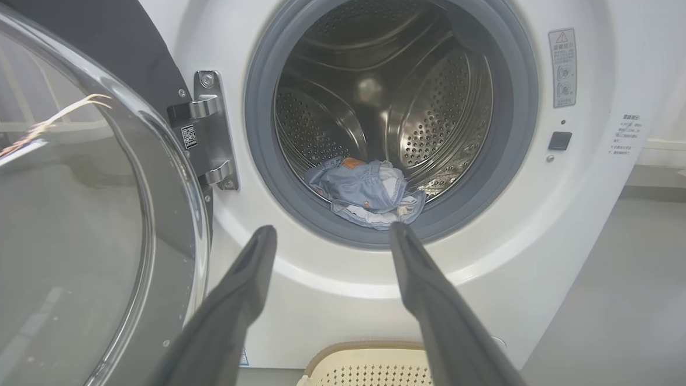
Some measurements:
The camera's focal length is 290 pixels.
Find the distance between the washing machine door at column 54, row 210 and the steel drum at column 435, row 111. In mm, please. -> I get 678 millimetres.
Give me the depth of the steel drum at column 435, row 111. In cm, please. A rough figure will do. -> The depth is 68 centimetres.
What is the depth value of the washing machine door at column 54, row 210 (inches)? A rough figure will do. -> Somewhere near 7 inches.
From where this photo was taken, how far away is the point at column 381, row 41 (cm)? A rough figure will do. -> Around 62 centimetres.
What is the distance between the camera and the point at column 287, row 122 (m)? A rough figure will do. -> It's roughly 0.72 metres from the lens.
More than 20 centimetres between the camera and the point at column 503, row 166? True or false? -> true
